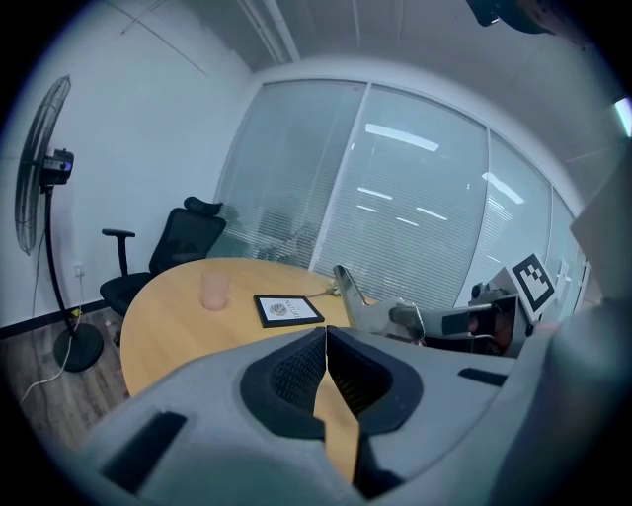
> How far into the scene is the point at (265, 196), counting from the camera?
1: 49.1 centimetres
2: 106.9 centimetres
2
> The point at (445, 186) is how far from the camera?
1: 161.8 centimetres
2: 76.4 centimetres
2
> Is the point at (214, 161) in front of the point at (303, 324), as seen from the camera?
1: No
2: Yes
1
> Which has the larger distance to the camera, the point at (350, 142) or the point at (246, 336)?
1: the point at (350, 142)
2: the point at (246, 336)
1
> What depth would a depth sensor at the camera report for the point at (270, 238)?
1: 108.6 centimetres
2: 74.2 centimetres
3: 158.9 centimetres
1
